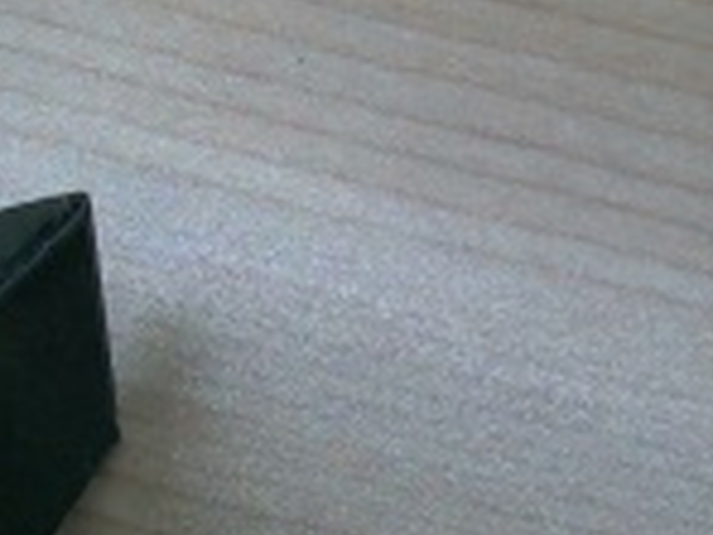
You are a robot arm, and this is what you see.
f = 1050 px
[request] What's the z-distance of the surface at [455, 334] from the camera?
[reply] around 10.0 cm
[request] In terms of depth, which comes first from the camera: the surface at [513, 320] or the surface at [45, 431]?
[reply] the surface at [45, 431]
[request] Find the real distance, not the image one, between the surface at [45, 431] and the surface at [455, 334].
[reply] around 3.8 cm
